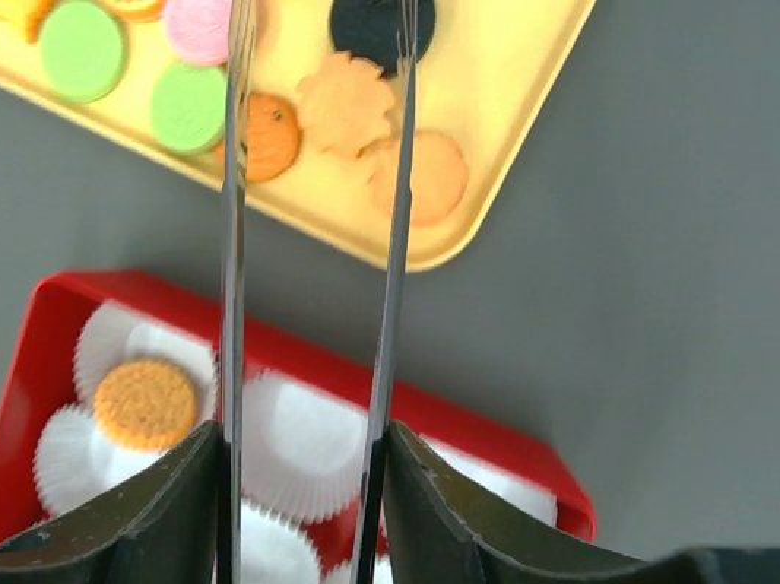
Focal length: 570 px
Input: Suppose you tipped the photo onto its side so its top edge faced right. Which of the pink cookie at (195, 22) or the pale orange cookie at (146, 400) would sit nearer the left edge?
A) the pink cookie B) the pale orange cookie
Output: B) the pale orange cookie
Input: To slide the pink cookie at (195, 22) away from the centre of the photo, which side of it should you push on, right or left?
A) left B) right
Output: B) right
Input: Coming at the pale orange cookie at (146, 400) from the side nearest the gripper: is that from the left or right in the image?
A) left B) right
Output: B) right
